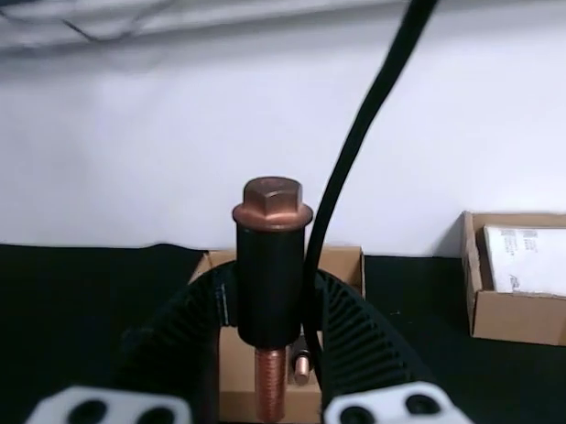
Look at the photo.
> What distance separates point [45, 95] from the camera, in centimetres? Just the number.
41.7
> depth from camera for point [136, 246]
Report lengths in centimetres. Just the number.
49.8
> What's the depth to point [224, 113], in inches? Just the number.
15.1
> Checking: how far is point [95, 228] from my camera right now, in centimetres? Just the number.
49.8
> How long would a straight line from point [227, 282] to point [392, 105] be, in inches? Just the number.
10.9
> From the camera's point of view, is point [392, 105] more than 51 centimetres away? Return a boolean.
False
